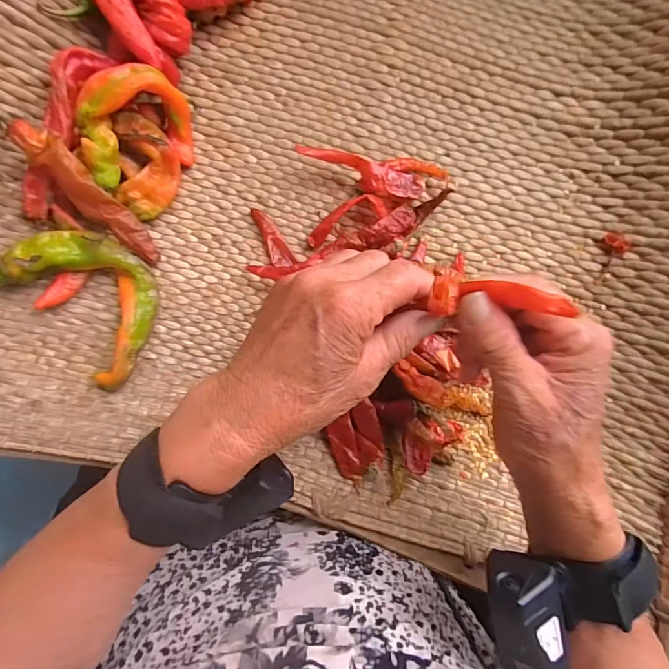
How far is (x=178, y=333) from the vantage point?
332 mm

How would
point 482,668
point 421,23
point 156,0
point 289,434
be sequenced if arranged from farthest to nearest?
point 421,23 > point 156,0 > point 482,668 > point 289,434

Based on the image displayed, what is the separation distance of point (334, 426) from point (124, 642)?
191 millimetres

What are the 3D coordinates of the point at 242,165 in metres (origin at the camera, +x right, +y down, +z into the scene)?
(-0.074, -0.136, 0.350)

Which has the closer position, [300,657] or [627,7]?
[300,657]

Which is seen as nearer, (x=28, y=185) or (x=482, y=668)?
(x=482, y=668)

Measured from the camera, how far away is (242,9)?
0.36 meters

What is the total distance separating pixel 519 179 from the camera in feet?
1.21

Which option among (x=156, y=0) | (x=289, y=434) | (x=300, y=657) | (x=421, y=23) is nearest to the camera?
(x=289, y=434)

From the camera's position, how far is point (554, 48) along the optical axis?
0.38 m

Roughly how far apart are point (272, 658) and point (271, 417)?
13.8 cm

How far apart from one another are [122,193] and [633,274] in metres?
0.40

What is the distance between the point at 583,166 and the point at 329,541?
0.36 m

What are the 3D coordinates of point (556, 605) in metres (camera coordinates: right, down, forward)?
(0.110, 0.134, 0.216)

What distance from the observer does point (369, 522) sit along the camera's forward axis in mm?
311

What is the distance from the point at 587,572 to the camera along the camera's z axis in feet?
0.74

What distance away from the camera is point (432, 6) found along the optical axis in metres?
0.37

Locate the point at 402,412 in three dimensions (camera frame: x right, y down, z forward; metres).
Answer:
(0.049, 0.056, 0.311)

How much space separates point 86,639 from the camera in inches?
8.15

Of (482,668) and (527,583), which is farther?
(482,668)

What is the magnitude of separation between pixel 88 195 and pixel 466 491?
13.46 inches

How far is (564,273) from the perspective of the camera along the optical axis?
0.36 m

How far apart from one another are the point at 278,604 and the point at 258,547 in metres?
0.06
